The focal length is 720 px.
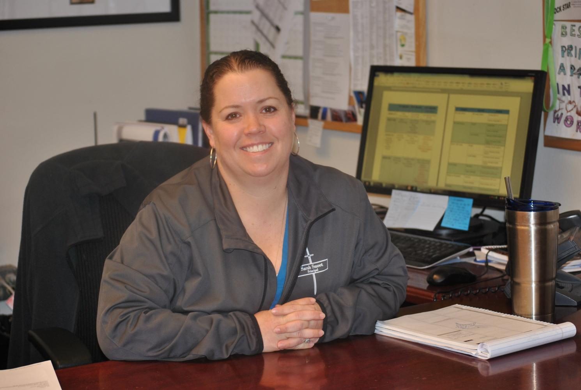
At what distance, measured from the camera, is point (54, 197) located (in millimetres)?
1633

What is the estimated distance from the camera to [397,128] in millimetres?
2156

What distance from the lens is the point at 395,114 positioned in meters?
2.16

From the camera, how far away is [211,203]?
1461 millimetres

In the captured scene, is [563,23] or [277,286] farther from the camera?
[563,23]

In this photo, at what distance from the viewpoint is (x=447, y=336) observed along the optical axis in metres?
1.28

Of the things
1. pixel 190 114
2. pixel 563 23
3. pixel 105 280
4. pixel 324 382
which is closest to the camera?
pixel 324 382

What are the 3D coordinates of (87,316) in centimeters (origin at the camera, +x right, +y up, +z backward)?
(-47, -28, -167)

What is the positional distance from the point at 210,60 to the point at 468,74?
1431mm

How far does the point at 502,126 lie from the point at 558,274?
0.53 m

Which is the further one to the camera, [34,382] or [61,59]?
[61,59]

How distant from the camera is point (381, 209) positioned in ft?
7.63

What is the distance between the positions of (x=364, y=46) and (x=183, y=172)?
3.67 feet

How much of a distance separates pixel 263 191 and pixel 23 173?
5.94 feet

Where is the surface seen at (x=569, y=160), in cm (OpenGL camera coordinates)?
(75, 9, -195)

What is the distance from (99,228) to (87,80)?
5.32 feet

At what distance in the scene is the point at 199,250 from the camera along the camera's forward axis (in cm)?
140

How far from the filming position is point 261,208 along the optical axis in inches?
60.5

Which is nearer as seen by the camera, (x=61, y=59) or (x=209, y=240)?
(x=209, y=240)

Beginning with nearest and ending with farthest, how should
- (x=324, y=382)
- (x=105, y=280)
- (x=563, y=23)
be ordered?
(x=324, y=382) < (x=105, y=280) < (x=563, y=23)

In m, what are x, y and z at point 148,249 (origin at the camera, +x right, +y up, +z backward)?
(-0.27, -0.10, -1.36)

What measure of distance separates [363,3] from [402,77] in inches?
16.3

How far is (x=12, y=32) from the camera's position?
115 inches
